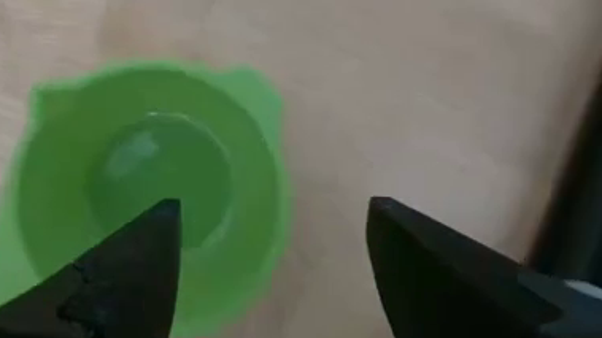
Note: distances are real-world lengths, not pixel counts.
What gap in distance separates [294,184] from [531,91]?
0.294 feet

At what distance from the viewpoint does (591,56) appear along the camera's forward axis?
7.68 inches

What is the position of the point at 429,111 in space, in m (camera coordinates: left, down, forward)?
(-0.043, -0.020, 0.184)

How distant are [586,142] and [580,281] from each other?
4.7cm

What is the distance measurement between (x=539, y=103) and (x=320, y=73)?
0.256ft

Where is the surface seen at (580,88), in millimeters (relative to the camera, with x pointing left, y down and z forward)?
(-97, -29, 195)

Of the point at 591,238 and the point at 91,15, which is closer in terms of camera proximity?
the point at 91,15

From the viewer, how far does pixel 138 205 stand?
0.161 meters

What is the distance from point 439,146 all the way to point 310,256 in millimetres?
58

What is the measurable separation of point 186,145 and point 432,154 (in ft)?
0.276

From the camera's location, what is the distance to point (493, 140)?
18.9cm

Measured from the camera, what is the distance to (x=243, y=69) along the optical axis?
0.558ft

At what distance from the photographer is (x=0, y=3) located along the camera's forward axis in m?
0.153

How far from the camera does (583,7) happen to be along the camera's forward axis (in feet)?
0.637

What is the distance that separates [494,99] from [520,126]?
13mm

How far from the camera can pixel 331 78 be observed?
0.579 ft

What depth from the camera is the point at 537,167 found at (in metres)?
0.192

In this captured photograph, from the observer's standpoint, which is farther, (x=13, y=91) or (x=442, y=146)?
(x=442, y=146)

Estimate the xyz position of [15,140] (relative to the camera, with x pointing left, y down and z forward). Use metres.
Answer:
(0.092, -0.009, 0.155)

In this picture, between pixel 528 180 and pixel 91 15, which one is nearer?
pixel 91 15

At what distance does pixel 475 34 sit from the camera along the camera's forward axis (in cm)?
18.7
